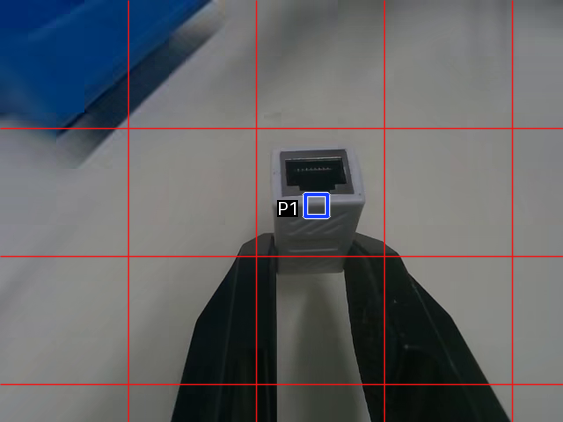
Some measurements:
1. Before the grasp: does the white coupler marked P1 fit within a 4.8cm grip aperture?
yes
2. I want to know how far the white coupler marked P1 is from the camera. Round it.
8cm
